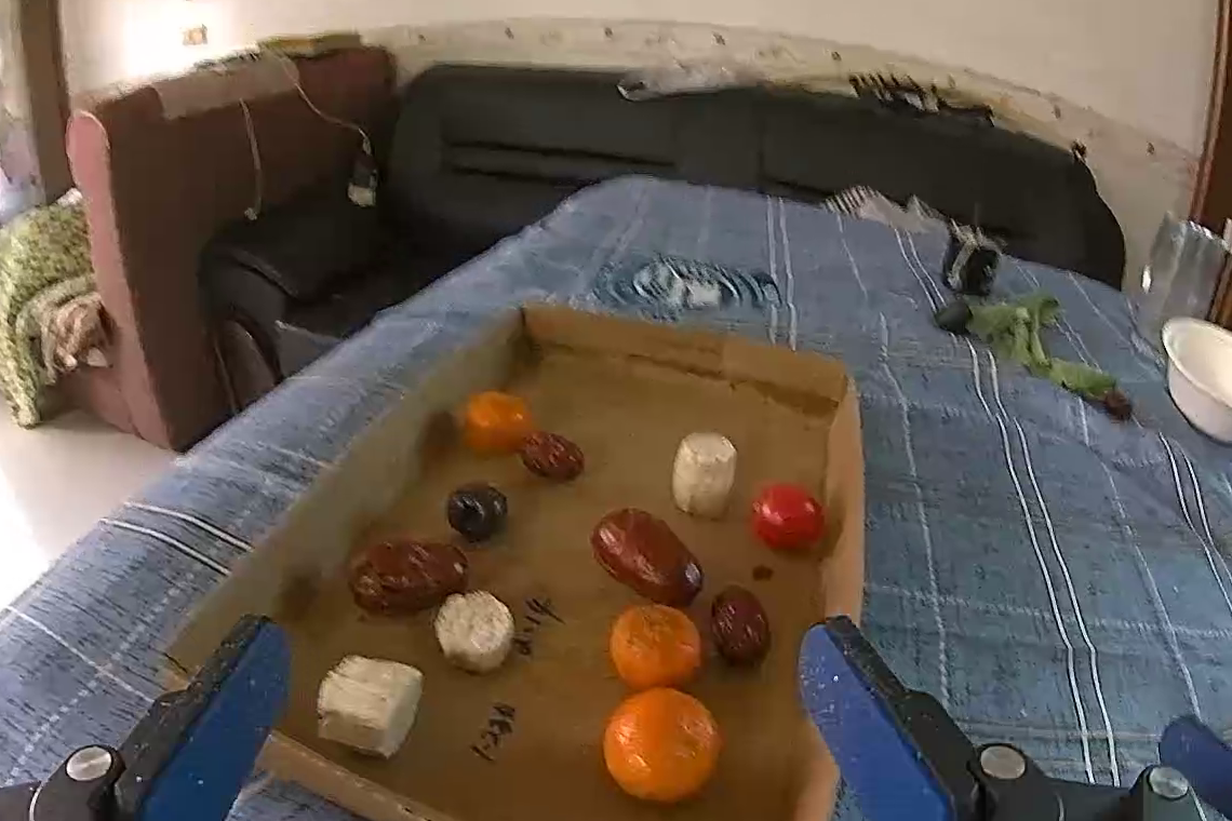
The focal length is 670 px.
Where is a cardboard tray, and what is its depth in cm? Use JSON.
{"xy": [497, 781], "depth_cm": 18.9}
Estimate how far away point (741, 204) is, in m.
0.72
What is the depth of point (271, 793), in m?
0.17
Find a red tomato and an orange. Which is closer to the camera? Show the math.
Red tomato: pixel (786, 513), depth ≈ 26.7 cm
Orange: pixel (659, 737), depth ≈ 17.5 cm
Comparison: 17.5 < 26.7
Closer: orange
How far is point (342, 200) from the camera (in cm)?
154.0
